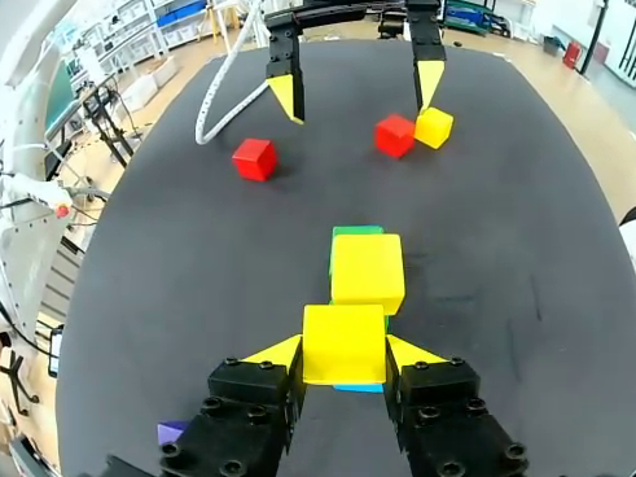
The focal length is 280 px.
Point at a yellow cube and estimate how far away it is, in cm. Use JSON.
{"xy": [367, 262], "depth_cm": 11.5}
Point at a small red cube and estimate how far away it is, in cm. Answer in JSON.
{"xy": [255, 157], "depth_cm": 23.6}
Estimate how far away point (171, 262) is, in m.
0.21
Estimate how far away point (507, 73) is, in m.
0.40
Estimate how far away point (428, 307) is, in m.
0.19
